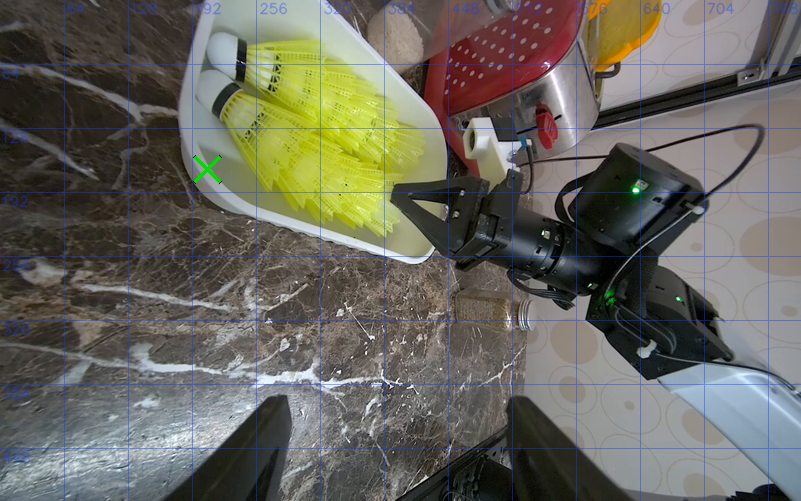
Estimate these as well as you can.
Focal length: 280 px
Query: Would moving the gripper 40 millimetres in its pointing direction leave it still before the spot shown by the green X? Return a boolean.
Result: True
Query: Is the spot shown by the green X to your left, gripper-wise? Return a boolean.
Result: True
